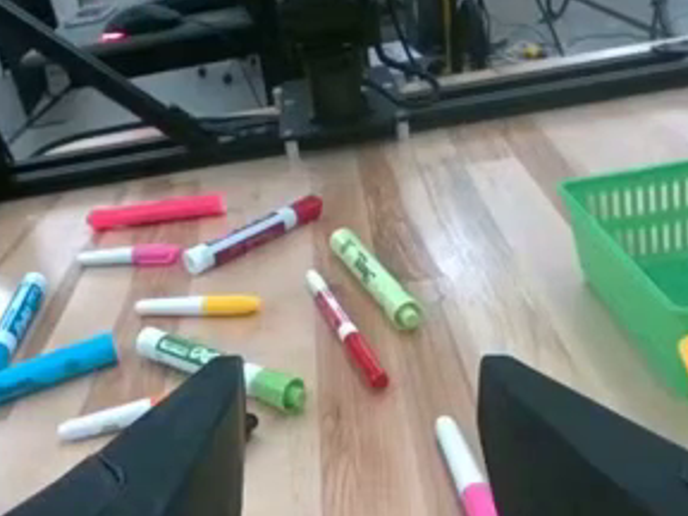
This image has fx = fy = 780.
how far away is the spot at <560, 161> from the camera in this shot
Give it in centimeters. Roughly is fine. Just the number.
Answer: 64
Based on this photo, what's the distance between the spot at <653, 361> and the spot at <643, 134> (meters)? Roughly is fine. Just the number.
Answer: 0.33
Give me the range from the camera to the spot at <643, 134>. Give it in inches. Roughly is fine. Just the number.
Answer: 26
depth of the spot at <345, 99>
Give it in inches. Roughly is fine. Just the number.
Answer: 29
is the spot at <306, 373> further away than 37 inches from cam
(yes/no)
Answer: No
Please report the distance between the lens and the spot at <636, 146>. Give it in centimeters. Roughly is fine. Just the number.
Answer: 64
